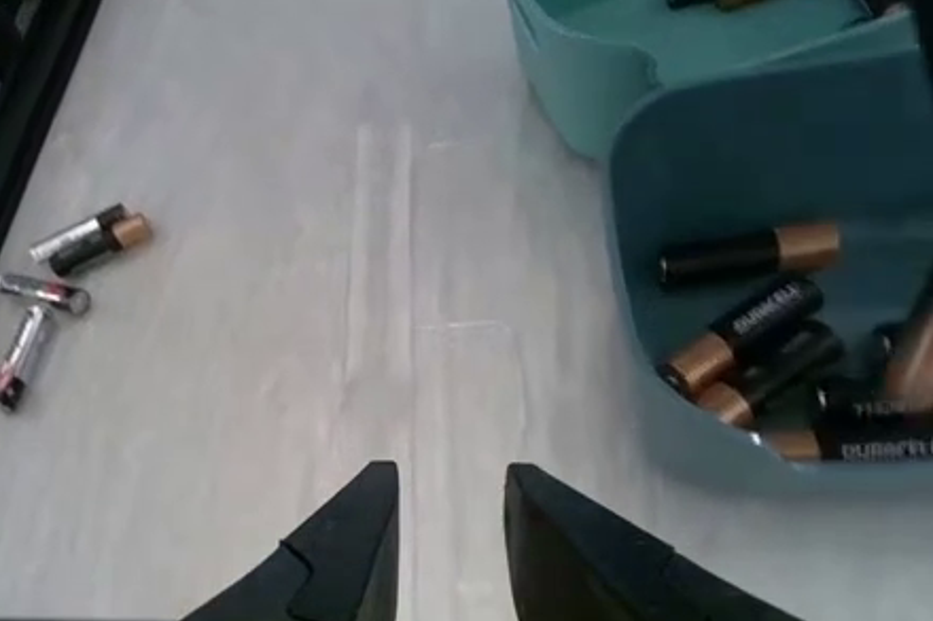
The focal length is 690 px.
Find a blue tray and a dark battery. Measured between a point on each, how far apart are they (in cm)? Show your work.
Blue tray: pixel (607, 47), depth: about 19.8 cm
Dark battery: pixel (753, 327), depth: about 19.2 cm
Gap across the image: about 9.0 cm
Depth gap = 19.8 - 19.2 = 0.6 cm
Distance = sqrt(gap across the image^2 + depth gap^2) = sqrt(9.0^2 + 0.6^2) = 9.0 cm
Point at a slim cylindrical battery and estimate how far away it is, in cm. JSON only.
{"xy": [90, 227], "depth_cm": 28.8}
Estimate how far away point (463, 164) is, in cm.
27.0
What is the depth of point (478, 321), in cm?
23.5
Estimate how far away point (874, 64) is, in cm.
17.4
